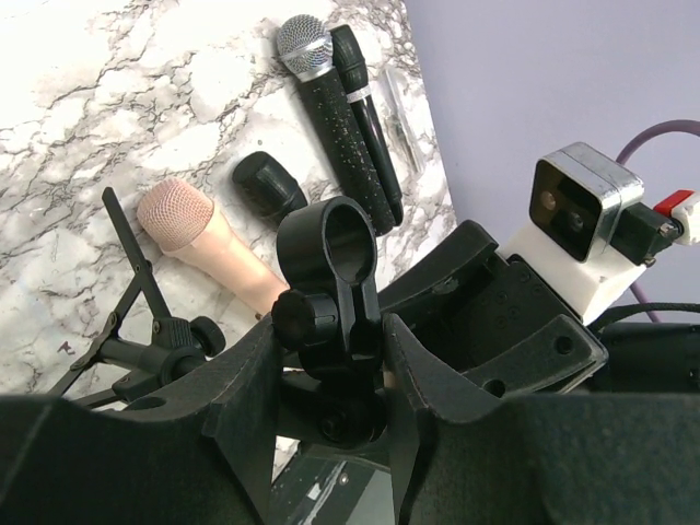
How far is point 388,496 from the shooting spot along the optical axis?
21.26 inches

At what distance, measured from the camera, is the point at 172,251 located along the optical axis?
0.934 ft

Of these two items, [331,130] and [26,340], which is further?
[331,130]

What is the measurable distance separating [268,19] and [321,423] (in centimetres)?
39.2

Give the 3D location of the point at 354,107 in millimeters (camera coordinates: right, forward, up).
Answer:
(1, 458, 171)

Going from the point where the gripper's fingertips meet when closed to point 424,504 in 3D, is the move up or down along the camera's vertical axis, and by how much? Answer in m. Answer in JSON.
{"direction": "down", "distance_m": 0.020}

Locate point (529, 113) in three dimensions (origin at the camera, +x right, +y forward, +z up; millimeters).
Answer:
(261, 631, 229)

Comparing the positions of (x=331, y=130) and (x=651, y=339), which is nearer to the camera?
(x=651, y=339)

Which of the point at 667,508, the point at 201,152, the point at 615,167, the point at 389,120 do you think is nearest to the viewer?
the point at 667,508

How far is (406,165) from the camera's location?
604 mm

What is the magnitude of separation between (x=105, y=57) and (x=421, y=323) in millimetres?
265

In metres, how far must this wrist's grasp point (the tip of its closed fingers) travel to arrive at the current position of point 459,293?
0.096

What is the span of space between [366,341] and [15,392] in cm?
22.1

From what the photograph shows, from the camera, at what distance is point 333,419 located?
130 mm

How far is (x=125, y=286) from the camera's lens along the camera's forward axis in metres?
0.286

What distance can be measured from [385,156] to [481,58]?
0.883ft

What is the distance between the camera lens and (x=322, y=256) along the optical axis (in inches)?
5.12

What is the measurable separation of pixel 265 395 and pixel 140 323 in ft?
0.736

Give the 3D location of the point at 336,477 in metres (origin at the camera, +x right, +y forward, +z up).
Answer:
(-0.019, 0.459, -0.226)

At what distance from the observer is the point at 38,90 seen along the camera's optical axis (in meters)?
0.248

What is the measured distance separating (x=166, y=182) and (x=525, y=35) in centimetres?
53.9

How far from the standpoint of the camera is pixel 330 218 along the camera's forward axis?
5.47 inches

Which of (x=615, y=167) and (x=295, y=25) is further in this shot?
(x=295, y=25)

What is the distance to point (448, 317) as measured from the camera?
0.726 feet

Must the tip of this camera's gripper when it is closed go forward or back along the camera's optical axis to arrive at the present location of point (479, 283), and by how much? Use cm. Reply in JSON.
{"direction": "forward", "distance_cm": 6.9}

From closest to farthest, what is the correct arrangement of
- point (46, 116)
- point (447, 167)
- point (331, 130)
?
point (46, 116) → point (331, 130) → point (447, 167)

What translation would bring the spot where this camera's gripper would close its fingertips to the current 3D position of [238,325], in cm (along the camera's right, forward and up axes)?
(-9.1, 21.4, -3.0)
